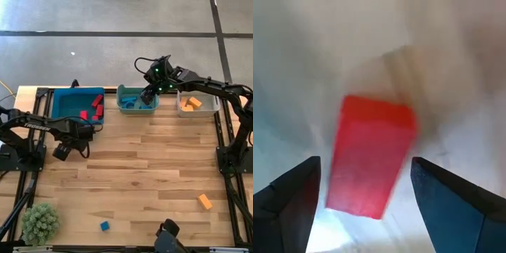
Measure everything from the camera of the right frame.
- Depth estimate for the red block @ x=368, y=156, please.
A) 191 millimetres
B) 93 millimetres
C) 273 millimetres
D) 133 millimetres
- B)
- In tool terms, how much left/right and up/down until the tool tip points at the red block @ x=368, y=156?
- Left: 2 millimetres; up: 13 millimetres.
